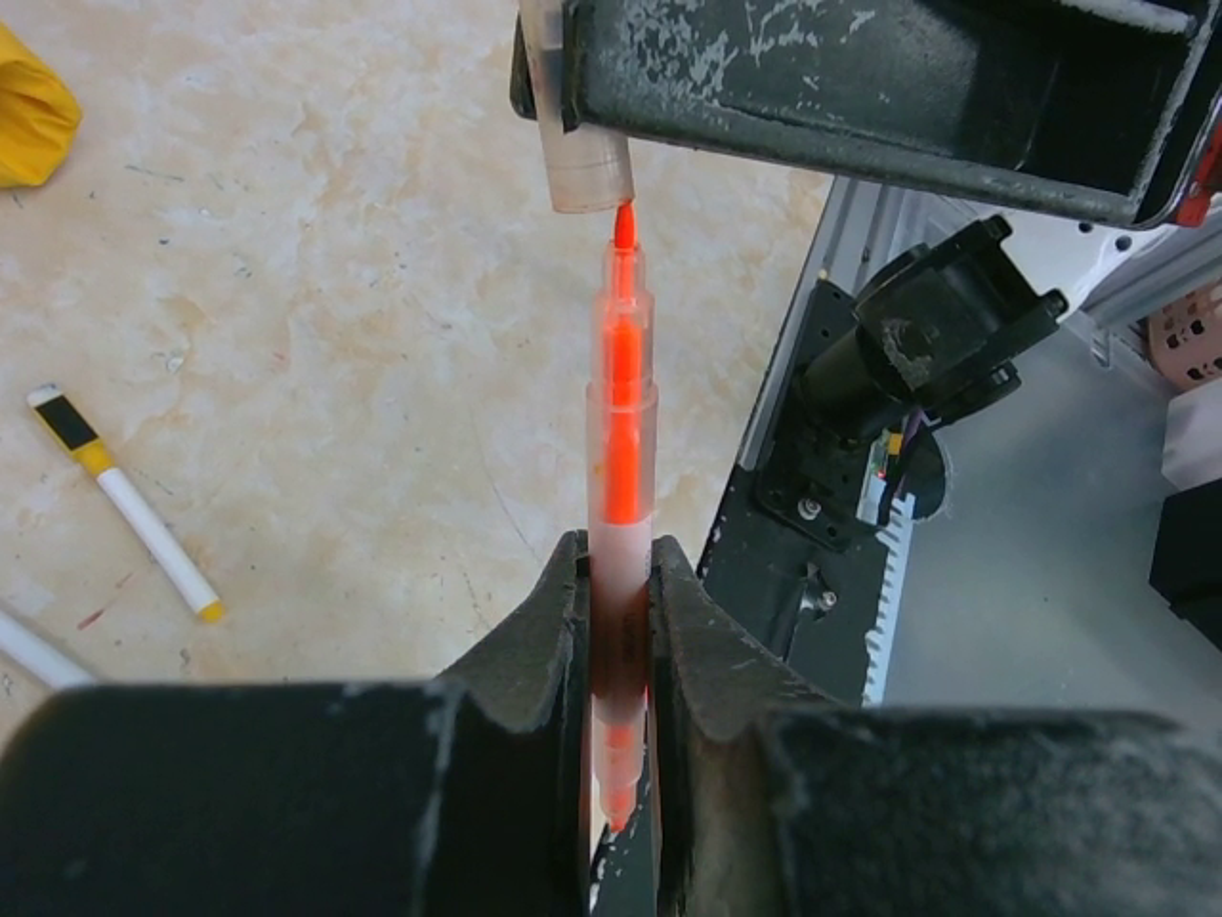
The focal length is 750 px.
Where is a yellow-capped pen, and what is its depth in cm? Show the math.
Position in the image: (69, 428)
Edges: (38, 389), (220, 617)
Size in the image = √((220 - 38)² + (617 - 389)²) = 292 px
Physical size ≈ 11.3 cm
Distance = focal length × physical size / size in the image = 750 × 11.3 / 292 = 29.0 cm
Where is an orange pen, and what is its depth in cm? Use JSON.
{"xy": [621, 396], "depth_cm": 9.7}
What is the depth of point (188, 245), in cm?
34.6
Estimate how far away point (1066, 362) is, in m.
0.649
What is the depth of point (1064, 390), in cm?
62.9
